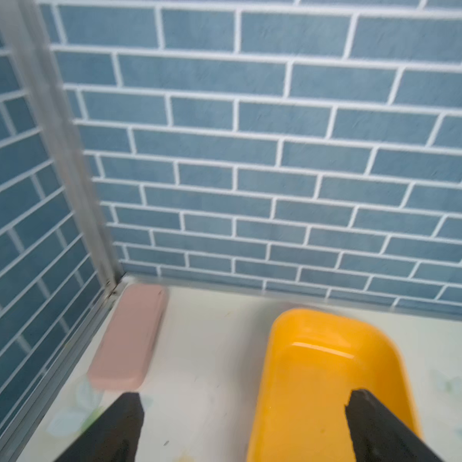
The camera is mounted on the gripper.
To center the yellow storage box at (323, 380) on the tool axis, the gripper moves 0.107m to the right and 0.231m down.
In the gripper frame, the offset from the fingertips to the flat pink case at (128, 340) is 0.166m to the left, 0.194m down and 0.209m forward.
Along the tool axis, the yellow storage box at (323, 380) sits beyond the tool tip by 0.177m.
